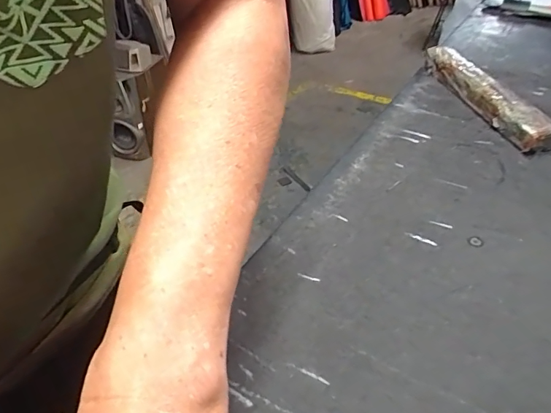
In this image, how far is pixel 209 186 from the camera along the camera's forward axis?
0.214 m

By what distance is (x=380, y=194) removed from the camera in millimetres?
455

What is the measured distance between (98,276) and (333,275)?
232 millimetres

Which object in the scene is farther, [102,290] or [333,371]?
[102,290]

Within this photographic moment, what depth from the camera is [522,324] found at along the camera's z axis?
1.097 ft

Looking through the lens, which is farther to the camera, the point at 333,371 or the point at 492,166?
the point at 492,166

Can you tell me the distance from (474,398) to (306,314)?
123mm

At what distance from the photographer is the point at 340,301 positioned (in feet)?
1.140

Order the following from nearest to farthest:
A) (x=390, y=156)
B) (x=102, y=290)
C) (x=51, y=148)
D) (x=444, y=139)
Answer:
(x=51, y=148) → (x=102, y=290) → (x=390, y=156) → (x=444, y=139)

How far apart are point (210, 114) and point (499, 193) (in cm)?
34.7

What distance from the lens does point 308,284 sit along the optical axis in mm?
357

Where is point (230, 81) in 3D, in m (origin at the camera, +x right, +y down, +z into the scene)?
(-0.024, -0.068, 0.234)

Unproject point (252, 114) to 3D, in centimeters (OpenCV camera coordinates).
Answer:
(-1.3, -5.1, 23.6)

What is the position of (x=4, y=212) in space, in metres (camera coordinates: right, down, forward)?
(-0.162, 0.004, 0.248)

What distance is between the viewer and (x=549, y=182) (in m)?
0.481

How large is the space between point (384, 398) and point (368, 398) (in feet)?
0.034

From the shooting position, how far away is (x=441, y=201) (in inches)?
17.87

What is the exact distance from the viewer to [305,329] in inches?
12.79

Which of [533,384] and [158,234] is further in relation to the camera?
[533,384]

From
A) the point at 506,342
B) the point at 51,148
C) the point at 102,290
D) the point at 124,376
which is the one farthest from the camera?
the point at 102,290

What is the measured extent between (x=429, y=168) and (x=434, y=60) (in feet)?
0.950

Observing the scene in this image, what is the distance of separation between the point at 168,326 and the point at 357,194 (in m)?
0.309

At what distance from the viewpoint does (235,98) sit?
0.232 meters
